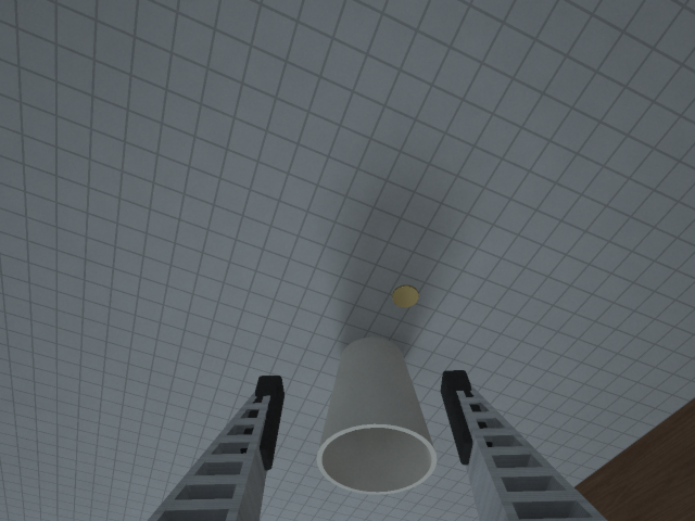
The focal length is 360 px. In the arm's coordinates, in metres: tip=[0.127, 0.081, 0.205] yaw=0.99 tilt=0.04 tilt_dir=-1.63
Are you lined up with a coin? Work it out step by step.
Coin: at (405, 295)
Going straight down, the gripper lands at: (360, 253)
Gap right in the image ≈ 0.031 m
Gap up in the image ≈ -0.032 m
Image right, in the arm's axes = (cos(yaw), sin(yaw)) = (cos(0.99), sin(0.99)) = (0.549, 0.836)
Image up, in the arm's axes = (-sin(yaw), cos(yaw)) = (-0.836, 0.549)
Move = gap right × image right + gap up × image up = 0.031 × (0.549, 0.836) + (-0.032) × (-0.836, 0.549) = (0.044, 0.008) m
Goal = tip + move = (0.127, 0.081) + (0.044, 0.008) = (0.171, 0.089) m
Distance to move = √(0.044² + 0.008²) = 0.045 m
Lined up (within 0.02 m)? 0.045 ≥ 0.02, so no
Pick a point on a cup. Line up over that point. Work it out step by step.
Cup: at (375, 403)
Going straight down, the gripper lands at: (360, 253)
Gap right in the image ≈ 0.008 m
Gap up in the image ≈ -0.063 m
Image right, in the arm's axes = (cos(yaw), sin(yaw)) = (cos(0.99), sin(0.99)) = (0.549, 0.836)
Image up, in the arm's axes = (-sin(yaw), cos(yaw)) = (-0.836, 0.549)
Move = gap right × image right + gap up × image up = 0.008 × (0.549, 0.836) + (-0.063) × (-0.836, 0.549) = (0.057, -0.028) m
Goal = tip + move = (0.127, 0.081) + (0.057, -0.028) = (0.184, 0.053) m
Distance to move = √(0.057² + (-0.028)²) = 0.064 m
Lined up to begin with (within 0.02 m)? 0.064 ≥ 0.02, so no
